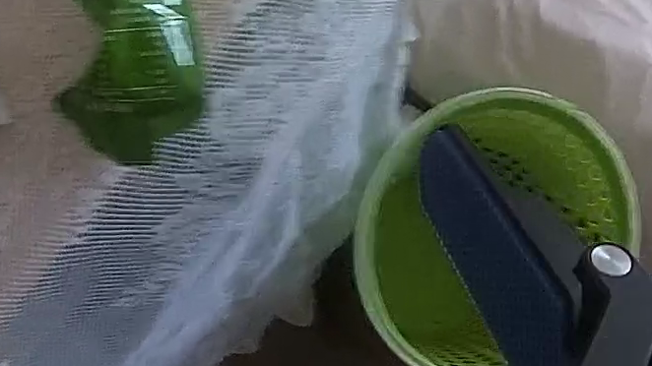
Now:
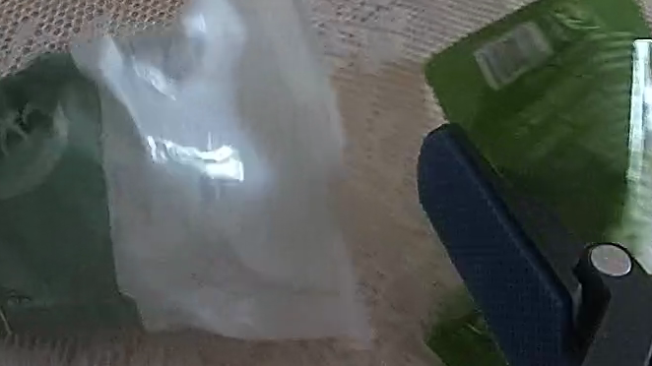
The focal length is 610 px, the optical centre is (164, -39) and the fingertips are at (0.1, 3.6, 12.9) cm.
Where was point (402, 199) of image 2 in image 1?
[48, 40]
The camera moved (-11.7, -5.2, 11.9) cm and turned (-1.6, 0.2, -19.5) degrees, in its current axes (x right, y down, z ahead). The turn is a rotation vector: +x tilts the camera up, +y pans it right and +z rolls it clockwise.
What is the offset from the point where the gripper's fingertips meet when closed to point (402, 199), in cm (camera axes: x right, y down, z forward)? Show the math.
Match in image 1: (48, 40)
Lens distortion: too large to triangulate
Depth by eye ≈ 13.5 cm
Right of the camera ≈ 5.9 cm
Down from the camera ≈ 5.9 cm
From the fingertips = (right, down, depth) − fingertips = (5.9, 5.9, 13.5) − (0.1, 3.6, 12.9) = (5.8, 2.3, 0.6) cm
Is that point where the fingertips would close? no
